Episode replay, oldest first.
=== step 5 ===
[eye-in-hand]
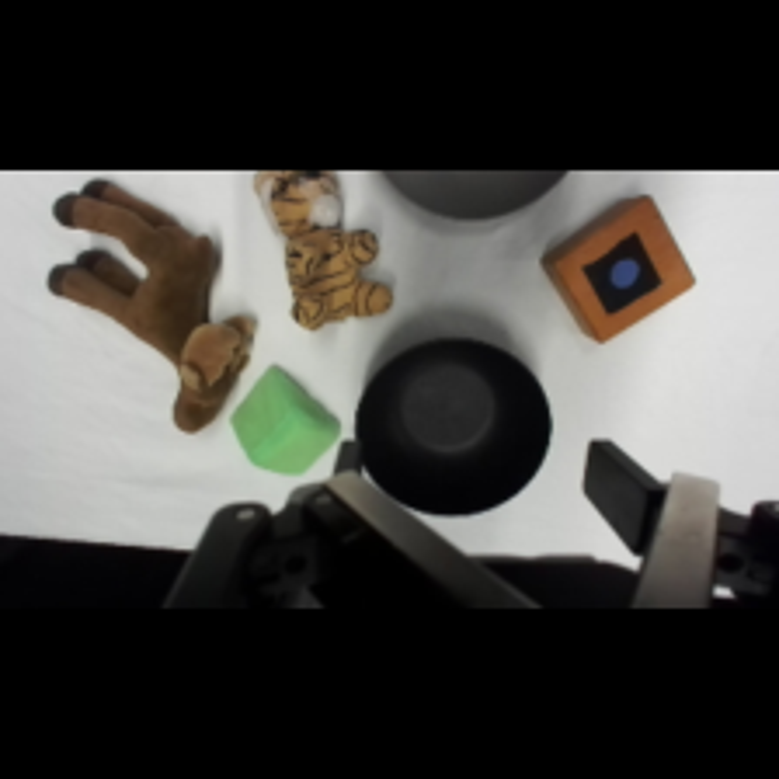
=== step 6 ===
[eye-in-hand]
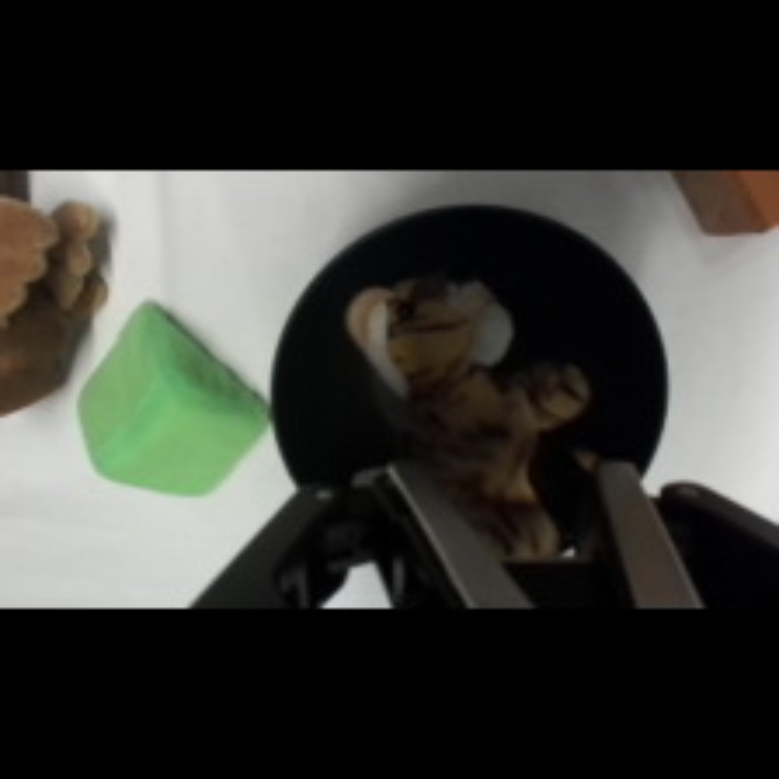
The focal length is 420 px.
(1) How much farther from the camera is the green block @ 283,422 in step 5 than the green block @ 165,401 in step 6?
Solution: 193 millimetres
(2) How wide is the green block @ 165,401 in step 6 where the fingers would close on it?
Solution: 97 millimetres
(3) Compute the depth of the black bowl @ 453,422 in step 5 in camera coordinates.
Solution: 444 millimetres
